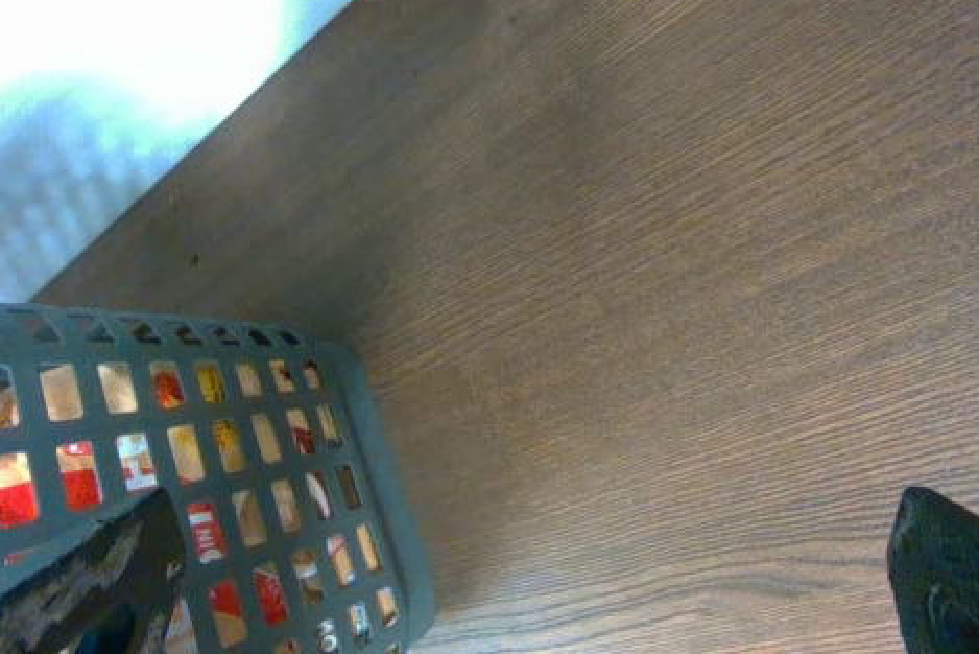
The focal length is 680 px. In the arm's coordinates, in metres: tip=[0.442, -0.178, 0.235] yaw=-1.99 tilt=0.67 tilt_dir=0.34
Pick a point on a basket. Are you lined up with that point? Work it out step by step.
Basket: at (378, 515)
Going straight down, the gripper lands at: (807, 372)
Gap right in the picture ≈ -0.238 m
Gap up in the picture ≈ -0.095 m
Picture right, in the arm's axes = (cos(yaw), sin(yaw)) = (cos(-1.99), sin(-1.99)) = (-0.407, -0.913)
Picture up, in the arm's axes = (-sin(yaw), cos(yaw)) = (0.913, -0.407)
Move = gap right * picture right + gap up * picture up = -0.238 * (-0.407, -0.913) + (-0.095) * (0.913, -0.407) = (0.010, 0.256) m
New position = tip + move = (0.442, -0.178) + (0.010, 0.256) = (0.452, 0.078) m
Length of the move = sqrt(0.010^2 + 0.256^2) = 0.256 m
Lined up (within 0.02 m)? 0.256 >= 0.02, so no
